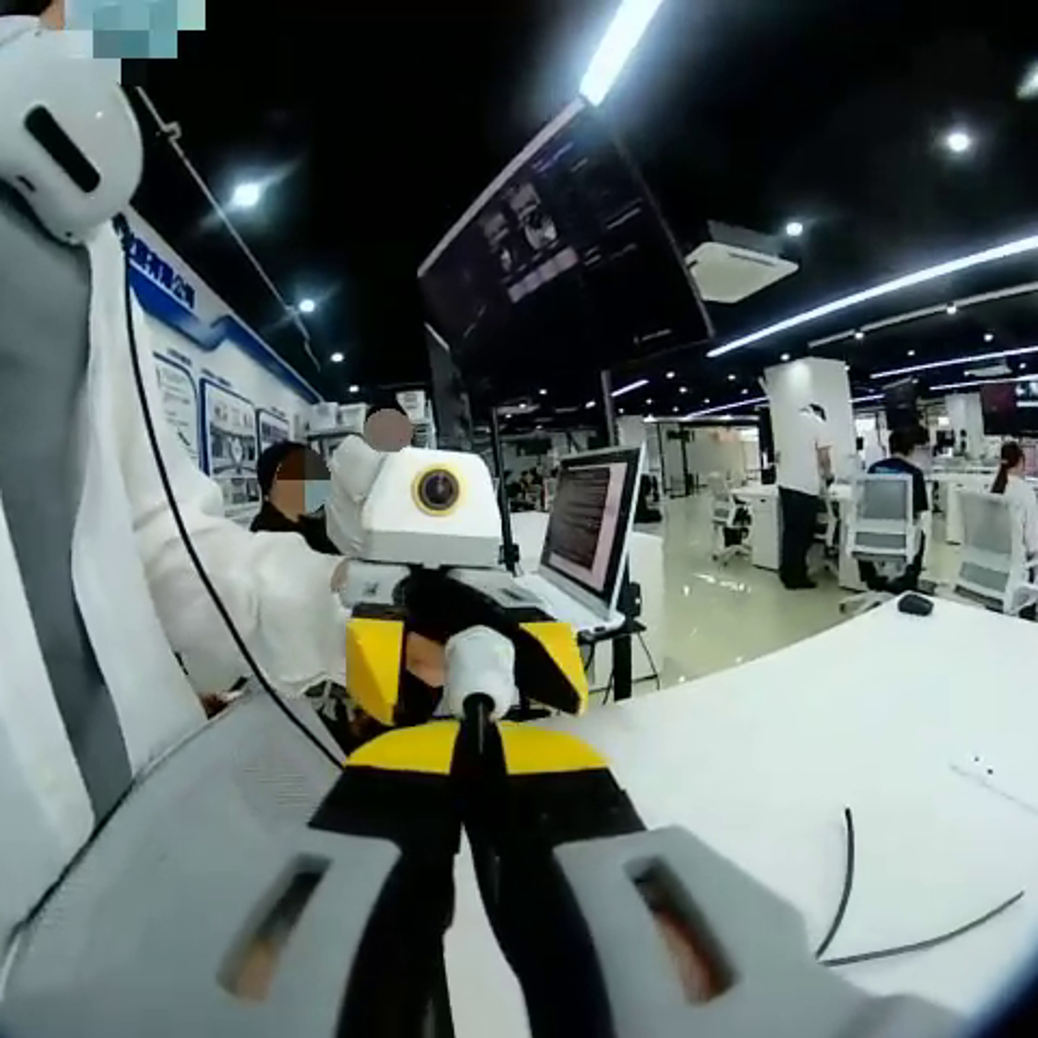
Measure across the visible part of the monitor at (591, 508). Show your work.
Actual size ≈ 23.7 cm
Edges: (576, 595), (602, 451)
Size in pixels = √((602 - 576)² + (595 - 451)²) = 146 px
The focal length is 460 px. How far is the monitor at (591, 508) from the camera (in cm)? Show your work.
Depth = focal length × actual size / size in pixels = 460 × 23.7 / 146 = 74.7 cm
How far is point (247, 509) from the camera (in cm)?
278.1
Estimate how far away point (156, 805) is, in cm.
16.2
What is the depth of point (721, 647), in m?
2.387
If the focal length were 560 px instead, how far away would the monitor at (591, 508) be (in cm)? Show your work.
Depth = focal length × actual size / size in pixels = 560 × 23.7 / 146 = 90.9 cm
